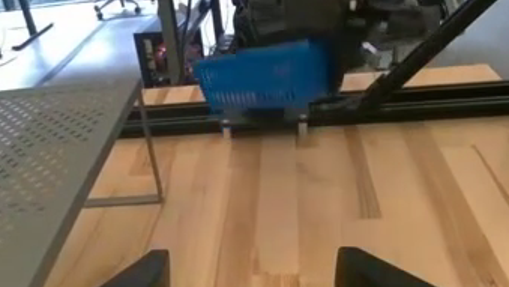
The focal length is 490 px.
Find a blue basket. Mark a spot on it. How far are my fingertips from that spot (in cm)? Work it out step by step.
Where the fingertips would meet: at (259, 270), depth ≈ 11.0 cm
Blue basket: at (269, 77), depth ≈ 51.4 cm
Ahead = object depth - fingertip depth = 51.4 - 11.0 = 40.4 cm
Right of the fingertips ≈ 4.8 cm
Down from the fingertips ≈ -13.3 cm
Distance = sqrt(ahead^2 + right^2 + down^2) = sqrt(40.4^2 + 4.8^2 + (-13.3)^2) = 42.8 cm
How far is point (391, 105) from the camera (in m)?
0.680
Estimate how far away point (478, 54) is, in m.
2.723
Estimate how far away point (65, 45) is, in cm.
401.2
